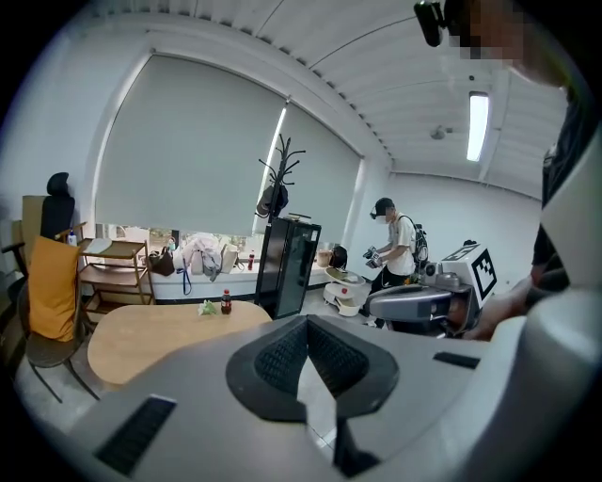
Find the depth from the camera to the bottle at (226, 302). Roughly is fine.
72 cm
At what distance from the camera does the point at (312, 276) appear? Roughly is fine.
215 cm
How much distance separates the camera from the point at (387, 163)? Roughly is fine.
264 cm
